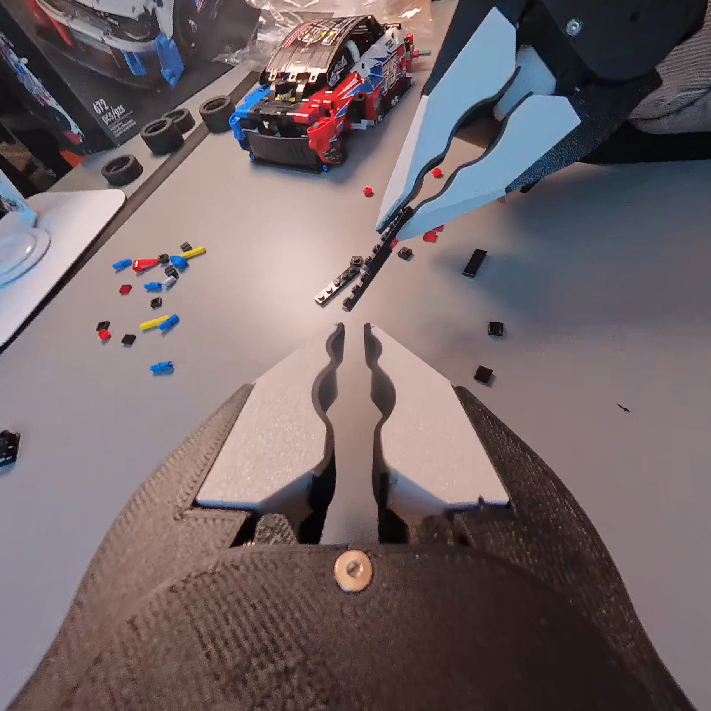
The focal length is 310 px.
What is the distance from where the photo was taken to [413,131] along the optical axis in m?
0.157

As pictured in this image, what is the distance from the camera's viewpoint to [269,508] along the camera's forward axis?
0.209 feet

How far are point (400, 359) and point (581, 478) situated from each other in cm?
11.1

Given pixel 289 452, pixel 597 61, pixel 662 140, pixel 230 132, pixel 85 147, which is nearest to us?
pixel 289 452

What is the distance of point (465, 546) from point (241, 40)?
2.329 feet

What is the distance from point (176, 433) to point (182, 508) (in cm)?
15.4

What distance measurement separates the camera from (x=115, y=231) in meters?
0.324

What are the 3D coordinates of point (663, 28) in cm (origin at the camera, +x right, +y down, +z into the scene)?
(12.7, -13.5, 13.0)

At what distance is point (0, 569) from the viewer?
0.561ft

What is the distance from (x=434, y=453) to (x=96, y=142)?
1.931 ft

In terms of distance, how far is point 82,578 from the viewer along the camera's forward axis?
16.1 centimetres

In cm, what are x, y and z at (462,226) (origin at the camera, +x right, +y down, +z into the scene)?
(8.2, -9.8, 23.8)

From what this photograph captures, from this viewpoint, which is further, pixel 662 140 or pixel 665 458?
pixel 662 140

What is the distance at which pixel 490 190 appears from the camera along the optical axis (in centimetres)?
15.9

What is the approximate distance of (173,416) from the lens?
0.659ft

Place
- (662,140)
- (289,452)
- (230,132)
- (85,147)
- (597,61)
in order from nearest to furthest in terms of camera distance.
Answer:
(289,452)
(597,61)
(662,140)
(230,132)
(85,147)

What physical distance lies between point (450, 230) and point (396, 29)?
26.7 cm

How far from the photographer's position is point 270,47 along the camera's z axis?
0.443 m

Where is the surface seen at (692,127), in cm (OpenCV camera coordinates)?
(23.7, -15.9, 22.0)

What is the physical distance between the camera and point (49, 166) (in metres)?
1.637

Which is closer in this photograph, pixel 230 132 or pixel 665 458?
pixel 665 458

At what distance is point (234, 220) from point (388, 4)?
0.393 m

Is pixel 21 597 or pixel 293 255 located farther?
pixel 293 255
